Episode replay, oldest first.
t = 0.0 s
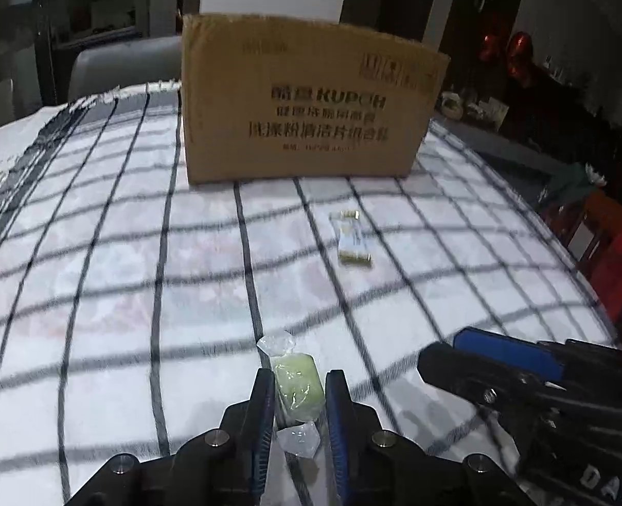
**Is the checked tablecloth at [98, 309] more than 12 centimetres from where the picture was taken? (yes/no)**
Yes.

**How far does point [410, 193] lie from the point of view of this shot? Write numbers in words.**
Thirty-two centimetres.

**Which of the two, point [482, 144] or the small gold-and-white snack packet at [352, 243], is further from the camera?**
Point [482, 144].

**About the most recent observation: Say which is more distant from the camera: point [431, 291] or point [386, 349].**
Point [431, 291].

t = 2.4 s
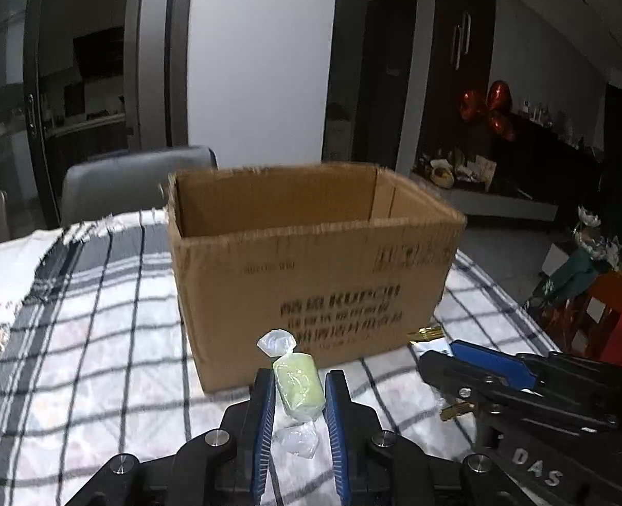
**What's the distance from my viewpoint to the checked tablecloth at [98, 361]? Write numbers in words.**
Twenty-six centimetres.

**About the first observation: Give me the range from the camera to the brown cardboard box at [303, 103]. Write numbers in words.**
Twenty-four centimetres.

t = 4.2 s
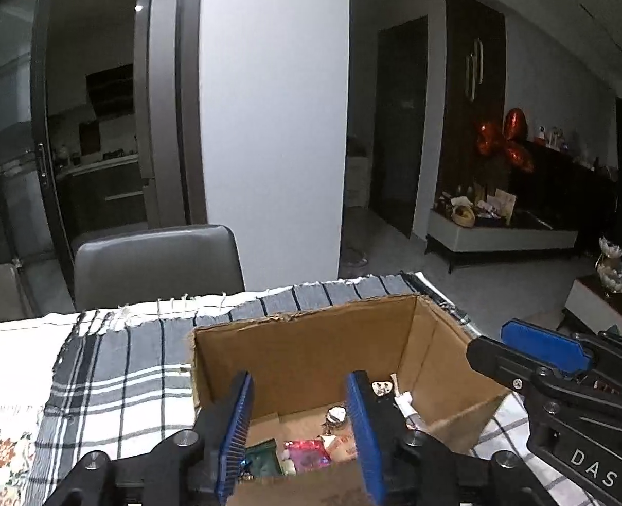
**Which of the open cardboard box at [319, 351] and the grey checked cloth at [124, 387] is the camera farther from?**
The grey checked cloth.

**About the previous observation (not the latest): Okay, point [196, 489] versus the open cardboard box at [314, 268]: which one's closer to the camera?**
Point [196, 489].

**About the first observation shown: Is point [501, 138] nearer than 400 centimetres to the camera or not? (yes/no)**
Yes.

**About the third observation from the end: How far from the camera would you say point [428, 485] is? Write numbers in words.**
Six centimetres.

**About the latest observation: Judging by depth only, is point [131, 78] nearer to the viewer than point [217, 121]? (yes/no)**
No.

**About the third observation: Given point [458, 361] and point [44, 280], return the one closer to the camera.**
Point [458, 361].

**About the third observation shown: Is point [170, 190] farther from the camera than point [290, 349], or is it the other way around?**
Point [170, 190].

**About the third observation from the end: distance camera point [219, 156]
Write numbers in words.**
Twenty-five centimetres.

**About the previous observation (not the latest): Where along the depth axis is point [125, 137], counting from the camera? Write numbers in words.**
Two hundred sixty-two centimetres.

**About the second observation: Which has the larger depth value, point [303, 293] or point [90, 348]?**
Point [90, 348].

